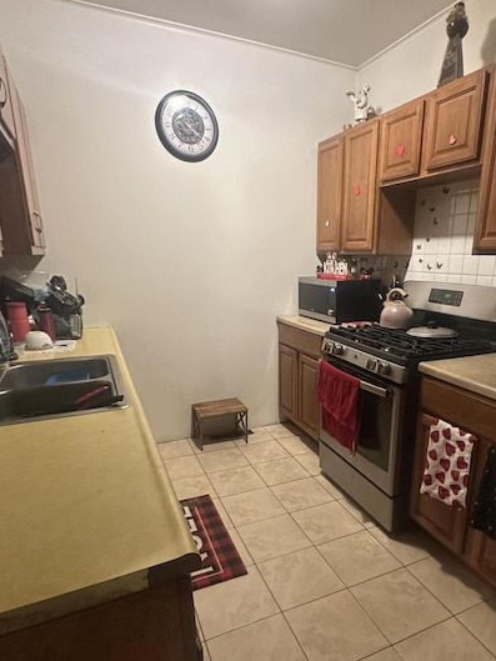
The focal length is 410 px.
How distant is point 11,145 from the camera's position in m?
1.97

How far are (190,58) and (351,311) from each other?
1836 millimetres

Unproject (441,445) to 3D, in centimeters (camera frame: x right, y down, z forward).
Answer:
(82, 49, 159)

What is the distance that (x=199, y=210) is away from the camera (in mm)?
2996

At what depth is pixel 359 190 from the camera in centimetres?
274

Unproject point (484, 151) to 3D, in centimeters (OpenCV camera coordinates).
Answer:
(107, -78, 185)

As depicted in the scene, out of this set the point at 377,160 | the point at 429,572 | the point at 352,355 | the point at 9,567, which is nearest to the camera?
the point at 9,567

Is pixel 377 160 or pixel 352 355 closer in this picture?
pixel 352 355

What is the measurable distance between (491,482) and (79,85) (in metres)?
2.96

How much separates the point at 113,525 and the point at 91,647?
189 mm

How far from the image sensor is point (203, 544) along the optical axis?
6.41ft

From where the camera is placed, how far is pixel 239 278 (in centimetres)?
314

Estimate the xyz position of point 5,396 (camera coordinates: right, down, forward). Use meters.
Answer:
(-0.86, 0.26, 1.62)

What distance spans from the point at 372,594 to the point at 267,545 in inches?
21.8

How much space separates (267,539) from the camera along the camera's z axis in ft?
6.43

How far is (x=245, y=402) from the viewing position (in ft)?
10.9

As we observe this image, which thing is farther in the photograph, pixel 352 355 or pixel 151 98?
pixel 151 98

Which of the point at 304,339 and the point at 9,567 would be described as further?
the point at 304,339

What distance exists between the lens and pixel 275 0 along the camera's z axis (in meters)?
2.48

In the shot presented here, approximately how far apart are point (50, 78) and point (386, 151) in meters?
1.91

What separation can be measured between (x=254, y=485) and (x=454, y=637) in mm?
1373

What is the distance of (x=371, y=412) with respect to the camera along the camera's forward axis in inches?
77.7

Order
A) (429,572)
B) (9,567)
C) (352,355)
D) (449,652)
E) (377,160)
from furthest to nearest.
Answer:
(377,160), (352,355), (429,572), (449,652), (9,567)
